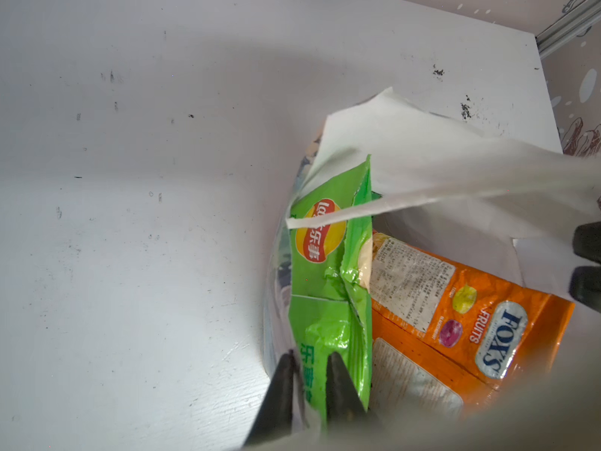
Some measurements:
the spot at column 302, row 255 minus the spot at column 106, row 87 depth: -15.7 cm
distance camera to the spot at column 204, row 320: 30.9 cm
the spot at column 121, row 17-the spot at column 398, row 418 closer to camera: the spot at column 398, row 418
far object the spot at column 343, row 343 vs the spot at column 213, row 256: the spot at column 213, row 256
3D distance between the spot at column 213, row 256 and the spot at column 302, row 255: 19.8 cm
